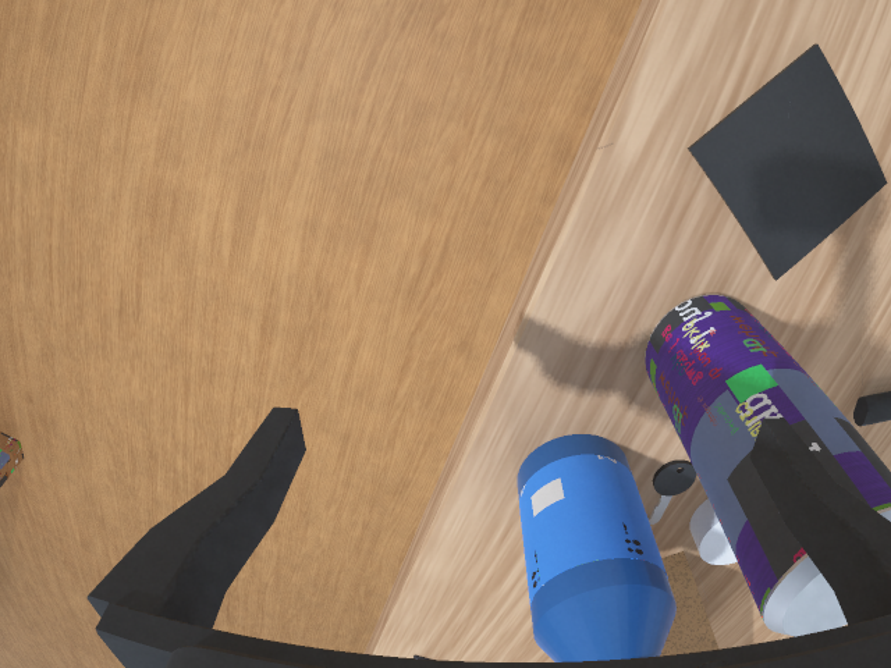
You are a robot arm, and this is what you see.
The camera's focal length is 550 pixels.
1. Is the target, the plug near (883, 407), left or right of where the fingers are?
right
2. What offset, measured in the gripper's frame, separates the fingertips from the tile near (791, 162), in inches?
4.3 right, 1.9 up, 4.3 forward
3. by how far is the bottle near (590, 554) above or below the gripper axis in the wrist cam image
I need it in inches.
3.3 down
